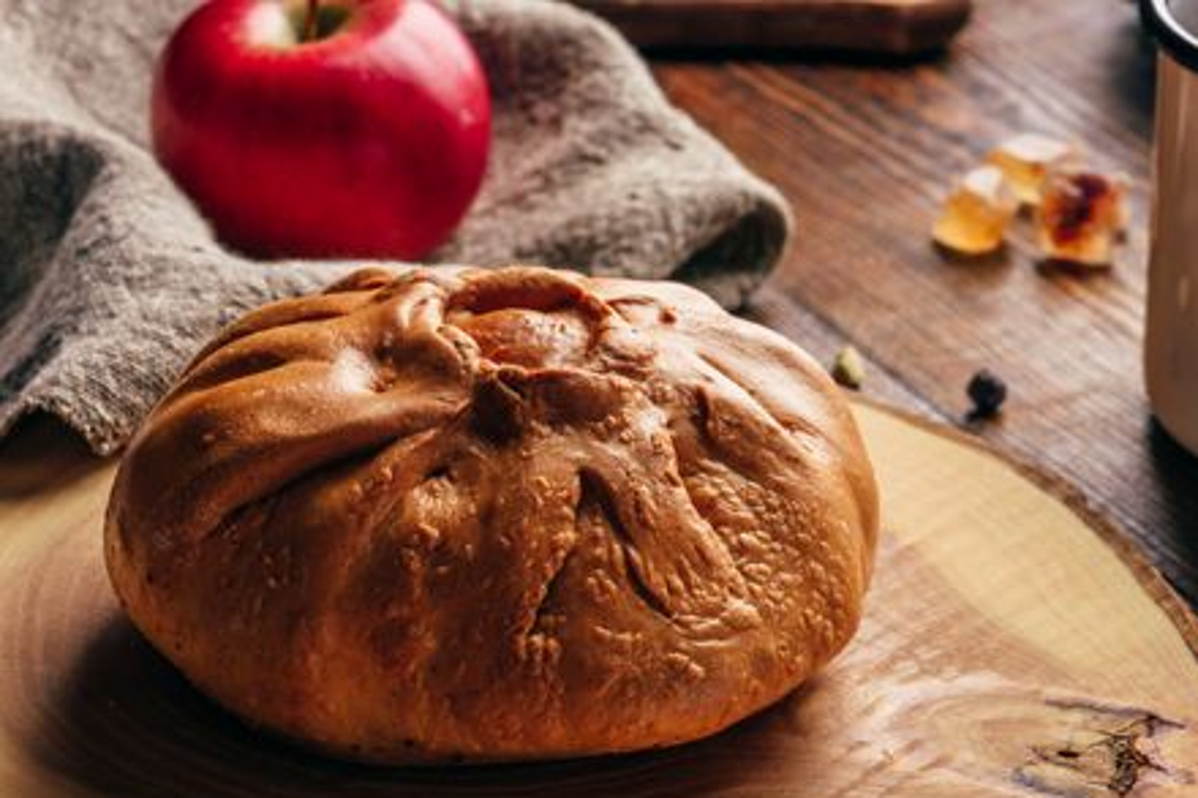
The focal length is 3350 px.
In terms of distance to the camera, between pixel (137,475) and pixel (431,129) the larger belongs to pixel (431,129).
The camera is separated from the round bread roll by 56.1 centimeters.
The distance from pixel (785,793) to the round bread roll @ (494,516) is 6.9 centimeters.
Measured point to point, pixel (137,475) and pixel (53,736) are 4.8 centimeters apart.
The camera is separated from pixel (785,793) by 57.0 centimeters.
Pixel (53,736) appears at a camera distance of 58.2 centimeters.
